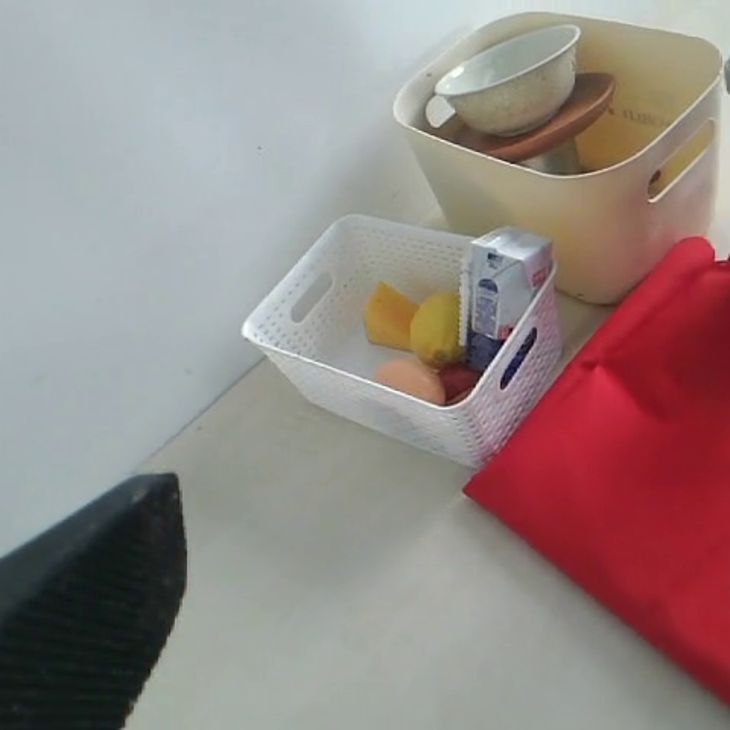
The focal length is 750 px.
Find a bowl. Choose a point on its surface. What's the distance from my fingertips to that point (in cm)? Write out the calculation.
Where the fingertips would meet: at (472, 531), depth ≈ 12.0 cm
Bowl: at (516, 84), depth ≈ 58.8 cm
Forward = object depth - fingertip depth = 58.8 - 12.0 = 46.8 cm
Right of the fingertips ≈ 4.1 cm
Down from the fingertips ≈ -22.6 cm
Straight-line distance = √(forward² + right² + down²) = √(46.8² + 4.1² + (-22.6)²) = 52.1 cm
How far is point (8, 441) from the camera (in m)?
0.550
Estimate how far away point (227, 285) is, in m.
0.629
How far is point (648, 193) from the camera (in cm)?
53.3
